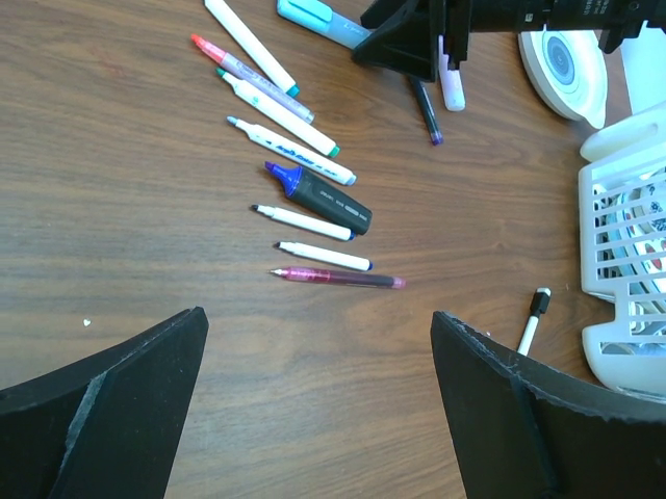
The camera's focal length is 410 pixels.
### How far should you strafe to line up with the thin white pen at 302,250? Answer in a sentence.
With respect to the gripper tips, the lateral displacement of the thin white pen at 302,250 is 0.8in left.

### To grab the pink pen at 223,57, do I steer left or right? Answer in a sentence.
Relative to the end effector, the pink pen at 223,57 falls on the left.

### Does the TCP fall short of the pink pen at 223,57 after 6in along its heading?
yes

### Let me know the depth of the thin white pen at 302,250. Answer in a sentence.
The distance from the camera to the thin white pen at 302,250 is 12.2in.

